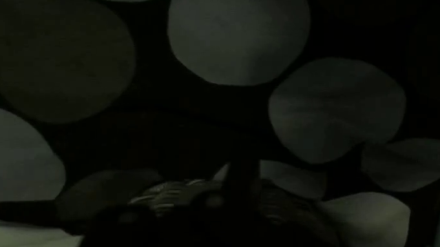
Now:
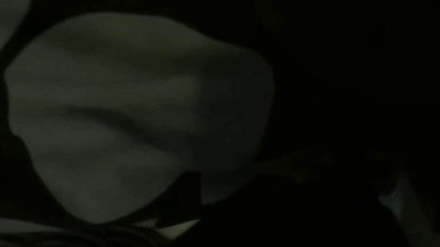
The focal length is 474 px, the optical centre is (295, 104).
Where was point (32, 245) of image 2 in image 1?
[263, 195]
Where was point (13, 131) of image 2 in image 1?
[269, 121]
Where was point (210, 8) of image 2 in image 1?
[384, 53]
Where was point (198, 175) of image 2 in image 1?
[366, 146]
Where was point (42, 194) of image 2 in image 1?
[285, 153]
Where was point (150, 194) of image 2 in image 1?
[341, 155]
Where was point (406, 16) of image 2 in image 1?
out of view
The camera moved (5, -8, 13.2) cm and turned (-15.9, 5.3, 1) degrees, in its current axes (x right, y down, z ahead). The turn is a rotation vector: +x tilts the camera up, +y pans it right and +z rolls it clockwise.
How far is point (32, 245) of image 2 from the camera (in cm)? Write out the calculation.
In image 1: (263, 195)
Lens distortion: small
Without the rotation = (263, 195) rotated by (15.9, -5.3, -1) degrees = (220, 63)
Shift in x = 220 − 32 = 188 px
Pixels from centre = 220 − 295 = -75 px
Depth = (focal length × move right − pixels from centre × move ahead) / shift = (474 × 5 − (-75) × 13.2) / 188 = (2370 − (-990)) / 188 = 3360 / 188 = 17.9 cm
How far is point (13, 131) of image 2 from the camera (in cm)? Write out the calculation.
In image 1: (269, 121)
Lens distortion: small
Without the rotation = (269, 121) rotated by (15.9, -5.3, -1) degrees = (222, -13)
Shift in x = 222 − 13 = 209 px
Pixels from centre = 222 − 295 = -73 px
Depth = (focal length × move right − pixels from centre × move ahead) / shift = (474 × 5 − (-73) × 13.2) / 209 = (2370 − (-963.6)) / 209 = 3333.6 / 209 = 16.0 cm
